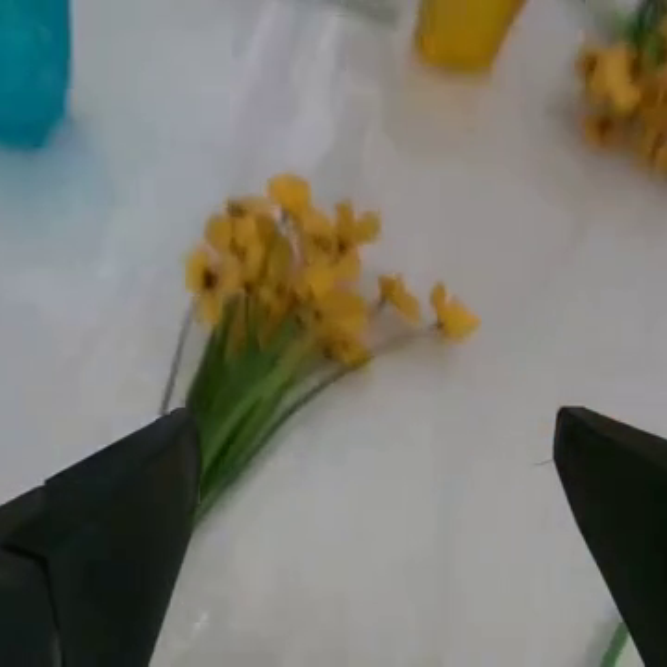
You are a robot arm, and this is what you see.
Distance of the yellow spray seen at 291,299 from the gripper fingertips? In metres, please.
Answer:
0.167 metres
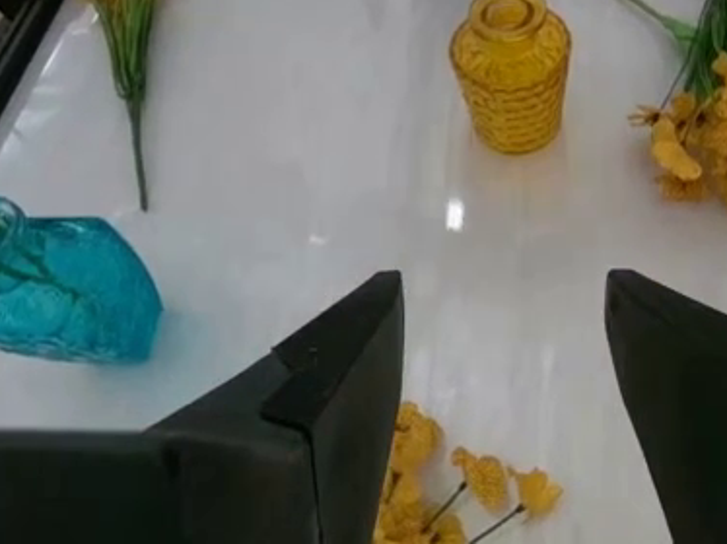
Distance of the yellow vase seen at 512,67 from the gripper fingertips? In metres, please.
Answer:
0.266 metres
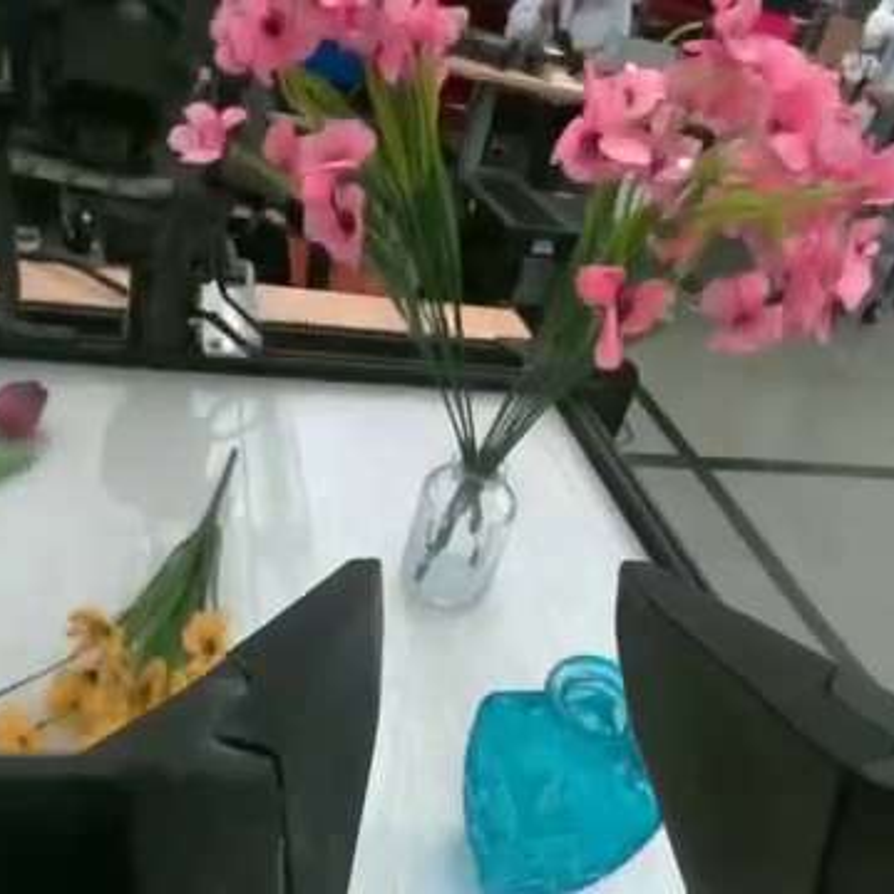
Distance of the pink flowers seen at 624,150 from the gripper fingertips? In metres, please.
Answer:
0.190 metres
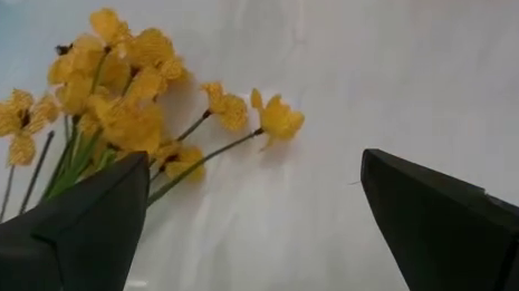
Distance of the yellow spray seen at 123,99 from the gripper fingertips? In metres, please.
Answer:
0.074 metres
